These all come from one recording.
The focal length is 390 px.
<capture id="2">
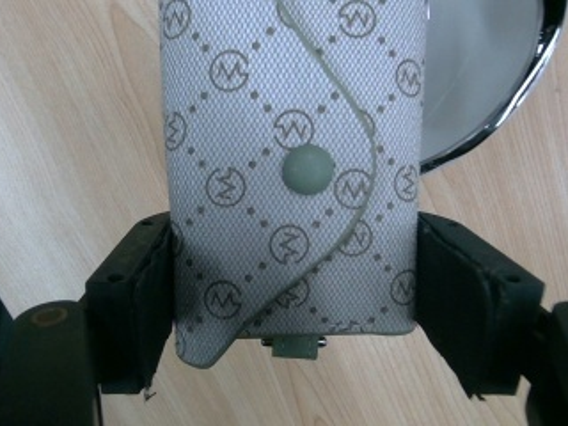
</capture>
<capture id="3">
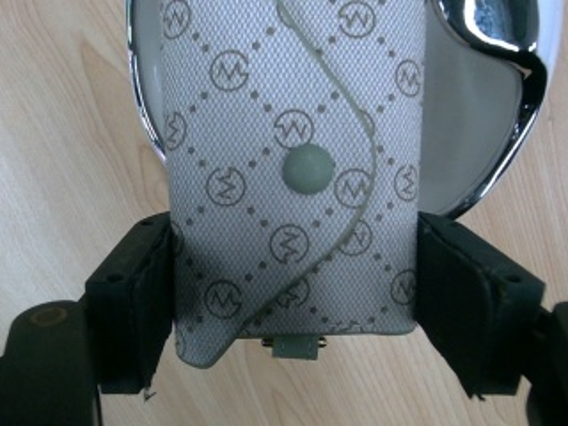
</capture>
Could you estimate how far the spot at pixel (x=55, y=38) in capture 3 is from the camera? around 18.1 cm
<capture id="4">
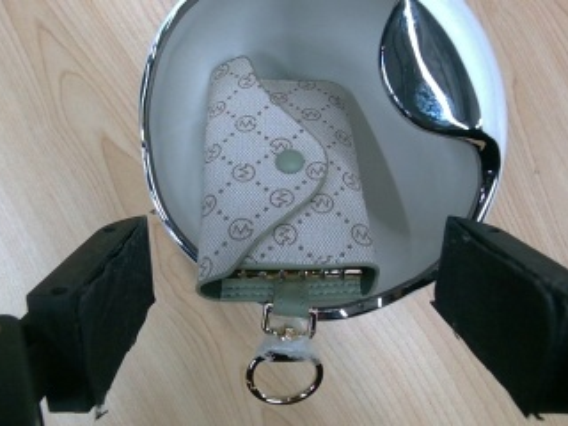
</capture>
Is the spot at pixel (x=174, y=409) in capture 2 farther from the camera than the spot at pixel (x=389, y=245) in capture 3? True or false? true
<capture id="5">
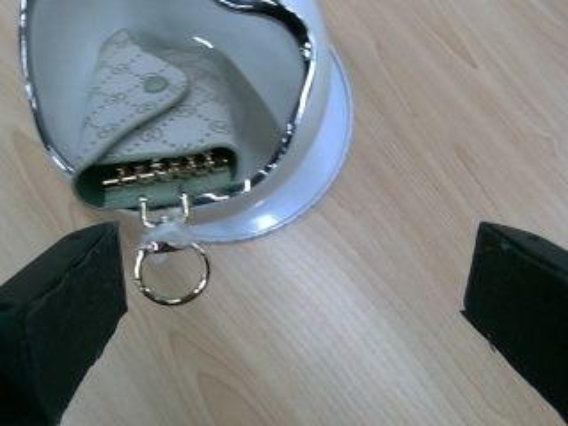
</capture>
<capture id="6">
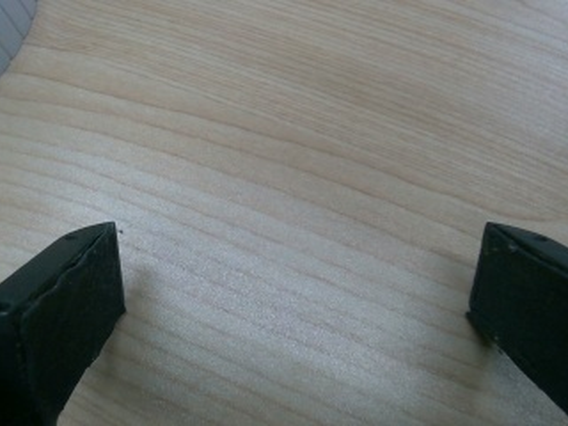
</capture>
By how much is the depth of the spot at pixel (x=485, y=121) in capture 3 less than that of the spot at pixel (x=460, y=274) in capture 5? 14.3 cm
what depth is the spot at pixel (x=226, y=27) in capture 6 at around 14.0 cm
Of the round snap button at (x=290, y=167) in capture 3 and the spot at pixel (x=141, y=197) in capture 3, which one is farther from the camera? the spot at pixel (x=141, y=197) in capture 3
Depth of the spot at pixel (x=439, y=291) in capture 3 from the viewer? around 8.3 cm
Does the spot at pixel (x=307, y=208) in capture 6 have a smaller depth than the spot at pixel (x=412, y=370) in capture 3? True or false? true
